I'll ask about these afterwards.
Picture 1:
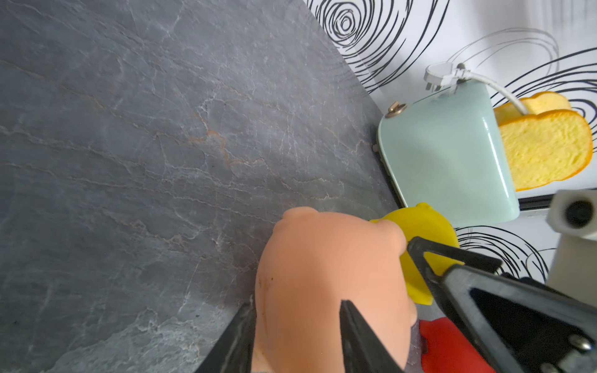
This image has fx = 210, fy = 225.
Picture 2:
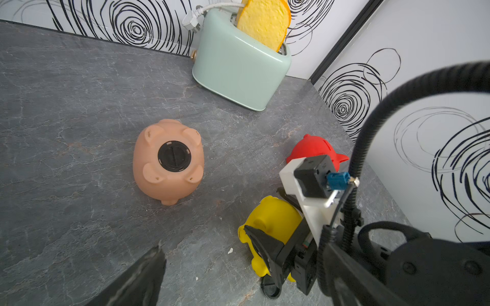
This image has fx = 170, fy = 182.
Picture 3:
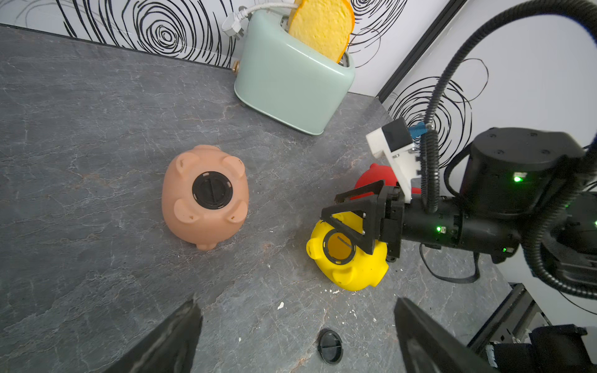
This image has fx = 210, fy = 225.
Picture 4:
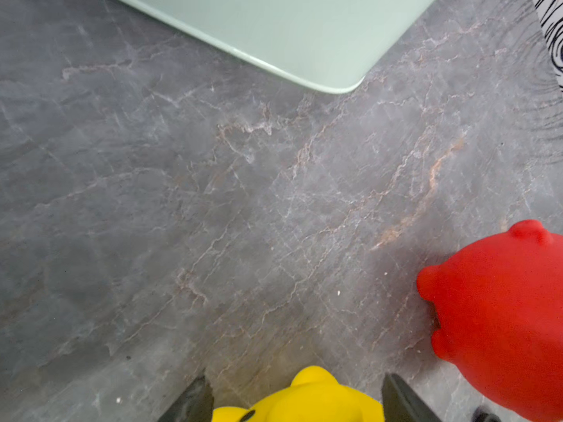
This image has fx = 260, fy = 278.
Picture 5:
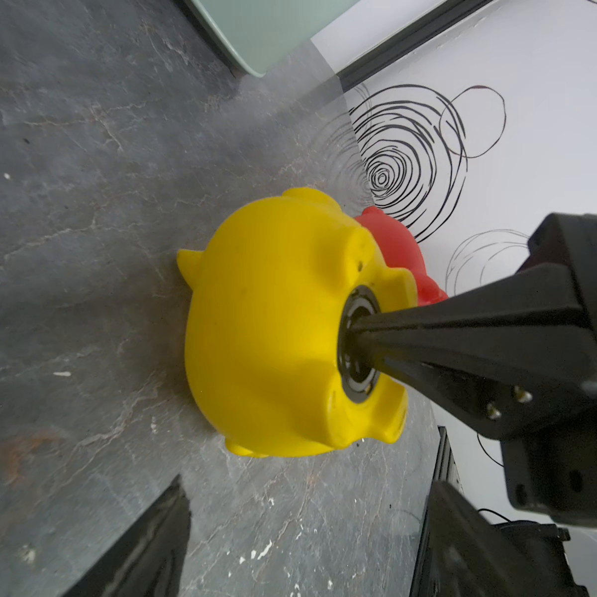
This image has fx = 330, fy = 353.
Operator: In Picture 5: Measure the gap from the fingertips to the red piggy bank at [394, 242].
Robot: The straight-line distance between the gripper tips and the red piggy bank at [394, 242] is 8.5 in.
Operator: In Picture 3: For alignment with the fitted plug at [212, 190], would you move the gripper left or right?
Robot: Compared with the jaws, the fitted plug at [212, 190] is off to the left.
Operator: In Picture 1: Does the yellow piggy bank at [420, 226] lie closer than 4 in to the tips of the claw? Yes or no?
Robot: no
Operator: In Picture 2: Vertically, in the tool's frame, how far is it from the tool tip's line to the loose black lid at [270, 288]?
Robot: Viewed through the wrist-mounted camera, the loose black lid at [270, 288] is displaced vertically from the gripper's boresight by 9.2 in down.
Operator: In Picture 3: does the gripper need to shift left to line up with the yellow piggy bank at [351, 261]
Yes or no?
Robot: no
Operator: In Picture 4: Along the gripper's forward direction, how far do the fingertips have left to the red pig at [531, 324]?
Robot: Looking down the gripper's axis, the fingertips are behind the red pig at [531, 324] by 2.0 in.
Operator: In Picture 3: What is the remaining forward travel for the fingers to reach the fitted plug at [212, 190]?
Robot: Along where the gripper points, the separation between its tips and the fitted plug at [212, 190] is 6.0 in.
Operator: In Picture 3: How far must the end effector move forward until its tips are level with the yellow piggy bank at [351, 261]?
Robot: For the fingertips to be even with the yellow piggy bank at [351, 261], the arm must advance 5.8 in.
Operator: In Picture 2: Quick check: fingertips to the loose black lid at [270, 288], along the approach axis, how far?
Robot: Looking down the gripper's axis, the fingertips are behind the loose black lid at [270, 288] by 4.0 in.
